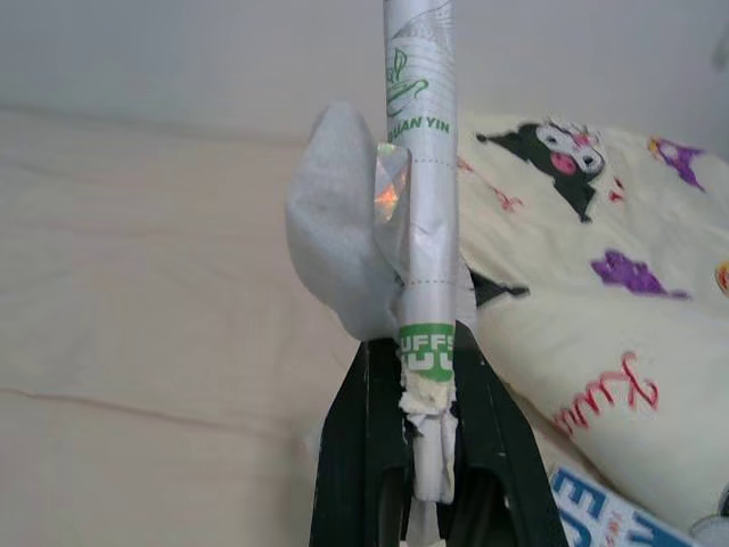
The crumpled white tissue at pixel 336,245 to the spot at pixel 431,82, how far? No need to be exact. My estimate is 4 centimetres.
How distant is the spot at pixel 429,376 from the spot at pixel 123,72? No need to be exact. It's about 96 centimetres.
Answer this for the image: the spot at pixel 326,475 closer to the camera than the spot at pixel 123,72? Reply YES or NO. YES
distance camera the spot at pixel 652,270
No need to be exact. 59 centimetres from the camera.
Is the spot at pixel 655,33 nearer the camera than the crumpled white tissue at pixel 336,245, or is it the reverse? It's the crumpled white tissue at pixel 336,245.
